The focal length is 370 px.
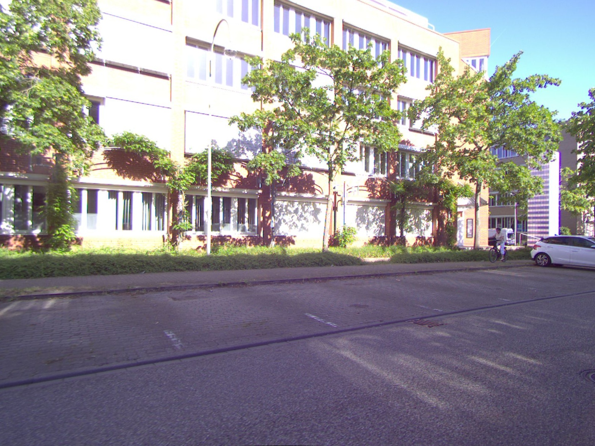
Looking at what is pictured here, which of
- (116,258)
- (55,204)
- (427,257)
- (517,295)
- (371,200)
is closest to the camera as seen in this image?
(517,295)

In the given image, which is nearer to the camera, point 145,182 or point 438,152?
point 145,182

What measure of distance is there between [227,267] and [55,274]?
16.1 feet

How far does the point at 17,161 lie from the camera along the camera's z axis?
1349cm

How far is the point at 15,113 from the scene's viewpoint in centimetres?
845

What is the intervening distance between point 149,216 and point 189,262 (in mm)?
5714

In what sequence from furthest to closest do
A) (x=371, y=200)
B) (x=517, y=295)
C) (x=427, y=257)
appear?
(x=371, y=200) → (x=427, y=257) → (x=517, y=295)

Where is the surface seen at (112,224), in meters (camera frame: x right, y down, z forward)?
(-8.18, 0.07, 15.86)

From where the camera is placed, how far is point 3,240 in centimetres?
1327

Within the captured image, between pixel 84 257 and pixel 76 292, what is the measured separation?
10.3 ft

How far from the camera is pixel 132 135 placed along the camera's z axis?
14.6 m

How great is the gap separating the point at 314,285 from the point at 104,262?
612cm

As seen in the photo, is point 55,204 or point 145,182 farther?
point 145,182

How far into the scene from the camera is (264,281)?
32.7 ft

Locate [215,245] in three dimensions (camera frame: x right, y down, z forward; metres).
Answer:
(-3.76, 0.99, 16.64)

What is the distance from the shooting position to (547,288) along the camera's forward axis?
1037 centimetres

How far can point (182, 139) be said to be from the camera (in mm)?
16936

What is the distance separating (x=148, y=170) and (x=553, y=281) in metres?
15.8

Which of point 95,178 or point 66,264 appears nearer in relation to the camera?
point 66,264

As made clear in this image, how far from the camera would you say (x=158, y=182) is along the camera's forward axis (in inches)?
633

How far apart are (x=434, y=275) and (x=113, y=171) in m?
13.3

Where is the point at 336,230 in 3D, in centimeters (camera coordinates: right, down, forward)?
(221, 40, 2083)

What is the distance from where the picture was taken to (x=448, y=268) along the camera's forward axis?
14168mm
